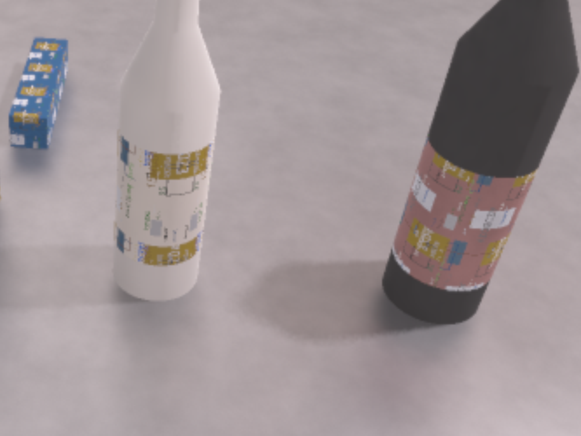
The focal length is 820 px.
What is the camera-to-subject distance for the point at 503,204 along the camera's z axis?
666mm

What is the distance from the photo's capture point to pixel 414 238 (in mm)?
707

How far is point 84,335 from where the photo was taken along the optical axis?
0.65 m

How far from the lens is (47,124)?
2.764ft

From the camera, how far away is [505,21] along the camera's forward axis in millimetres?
604

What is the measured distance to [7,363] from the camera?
24.22 inches

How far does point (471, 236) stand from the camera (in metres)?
0.68
